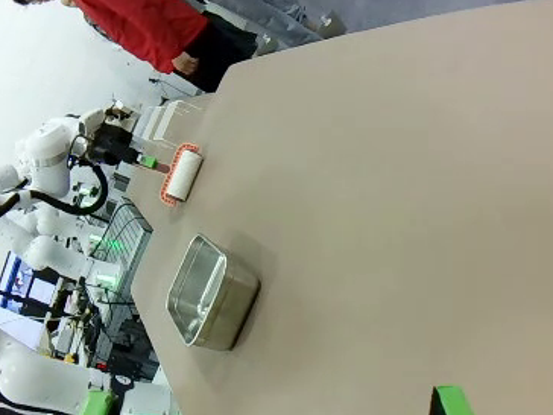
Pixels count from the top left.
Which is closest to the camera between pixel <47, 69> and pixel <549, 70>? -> pixel <549, 70>
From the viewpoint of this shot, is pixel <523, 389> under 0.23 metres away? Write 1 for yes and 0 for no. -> 0
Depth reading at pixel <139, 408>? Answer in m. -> about 1.108 metres
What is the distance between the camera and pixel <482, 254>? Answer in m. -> about 0.395 metres
